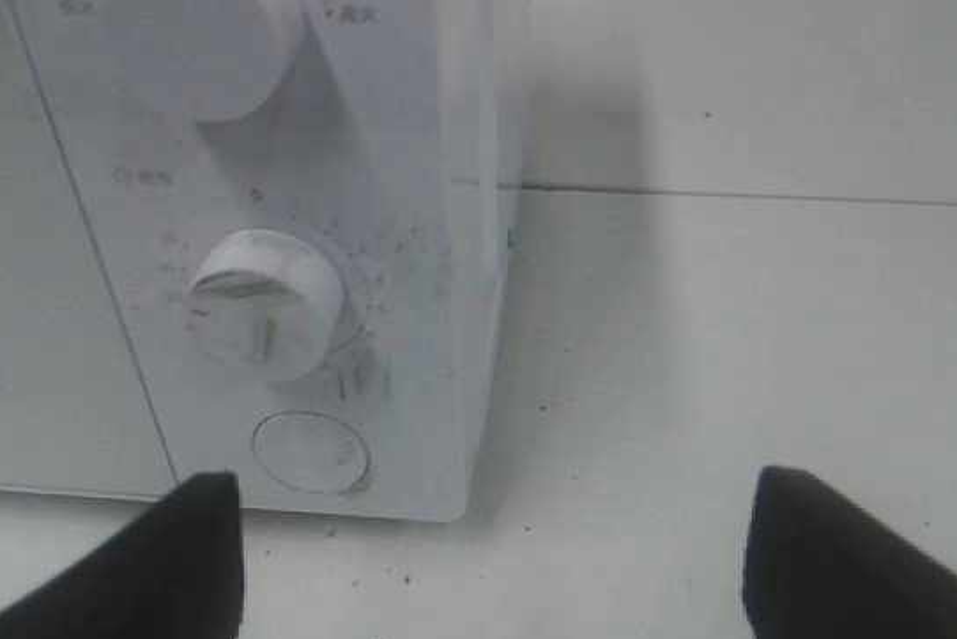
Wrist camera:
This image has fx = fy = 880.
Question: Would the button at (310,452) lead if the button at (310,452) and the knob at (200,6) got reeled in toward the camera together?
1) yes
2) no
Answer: 2) no

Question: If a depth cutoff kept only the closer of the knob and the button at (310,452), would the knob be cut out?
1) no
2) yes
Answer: 1) no

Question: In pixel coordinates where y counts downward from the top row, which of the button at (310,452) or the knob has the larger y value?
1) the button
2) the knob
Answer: 1) the button

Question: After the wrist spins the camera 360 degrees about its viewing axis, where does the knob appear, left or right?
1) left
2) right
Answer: 1) left

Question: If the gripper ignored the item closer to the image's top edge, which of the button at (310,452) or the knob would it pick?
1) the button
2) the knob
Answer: 1) the button

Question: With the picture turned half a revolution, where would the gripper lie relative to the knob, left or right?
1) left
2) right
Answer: 1) left

